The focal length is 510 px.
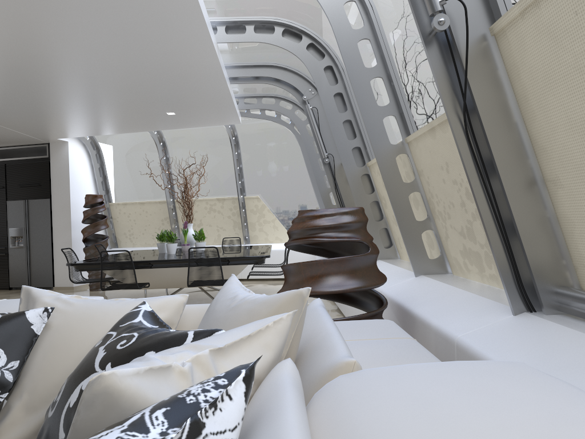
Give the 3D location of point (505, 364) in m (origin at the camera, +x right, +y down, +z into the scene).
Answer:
(0.44, 0.30, 1.05)

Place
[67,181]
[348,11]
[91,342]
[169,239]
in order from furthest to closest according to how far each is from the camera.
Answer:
[67,181] > [169,239] > [348,11] > [91,342]

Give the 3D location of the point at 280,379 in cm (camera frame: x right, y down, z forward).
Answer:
(-2, 31, 98)

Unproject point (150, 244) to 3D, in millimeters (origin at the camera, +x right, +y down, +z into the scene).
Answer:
(-3125, 560, 11151)

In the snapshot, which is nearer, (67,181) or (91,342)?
(91,342)

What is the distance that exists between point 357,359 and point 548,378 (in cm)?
84

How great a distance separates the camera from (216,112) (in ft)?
25.8

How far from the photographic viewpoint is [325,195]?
833 centimetres

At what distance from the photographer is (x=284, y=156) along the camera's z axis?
10.1 meters

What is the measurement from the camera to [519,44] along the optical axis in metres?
1.92

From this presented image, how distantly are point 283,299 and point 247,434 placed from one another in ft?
1.96

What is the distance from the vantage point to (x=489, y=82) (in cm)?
210

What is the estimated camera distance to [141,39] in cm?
470

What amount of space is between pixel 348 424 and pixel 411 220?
119 inches

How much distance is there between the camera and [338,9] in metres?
3.71

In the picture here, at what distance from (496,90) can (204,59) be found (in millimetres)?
3847

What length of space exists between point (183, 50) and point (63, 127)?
4.54 m

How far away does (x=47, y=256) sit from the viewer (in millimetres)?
10016

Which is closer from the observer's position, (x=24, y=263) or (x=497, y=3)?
(x=497, y=3)

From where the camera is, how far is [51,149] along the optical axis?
10013 millimetres

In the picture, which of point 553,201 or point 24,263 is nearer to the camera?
point 553,201

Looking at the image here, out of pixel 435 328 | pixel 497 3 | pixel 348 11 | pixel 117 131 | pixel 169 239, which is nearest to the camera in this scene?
pixel 497 3

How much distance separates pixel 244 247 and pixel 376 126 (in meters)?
5.07
